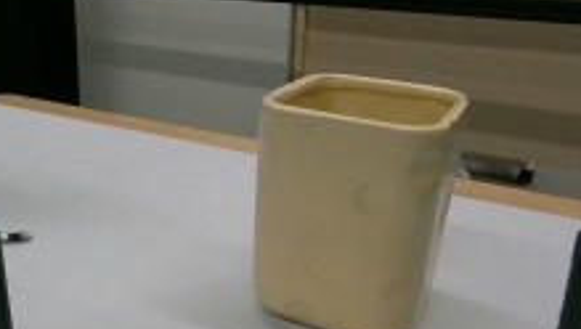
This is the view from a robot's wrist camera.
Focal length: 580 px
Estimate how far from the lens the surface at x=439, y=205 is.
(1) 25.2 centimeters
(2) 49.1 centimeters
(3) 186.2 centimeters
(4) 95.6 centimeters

1

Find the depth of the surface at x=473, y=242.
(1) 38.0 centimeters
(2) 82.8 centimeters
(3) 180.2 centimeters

1

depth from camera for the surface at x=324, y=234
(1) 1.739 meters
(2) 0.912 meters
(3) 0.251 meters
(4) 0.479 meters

3

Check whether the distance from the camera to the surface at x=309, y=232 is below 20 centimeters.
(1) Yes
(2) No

2

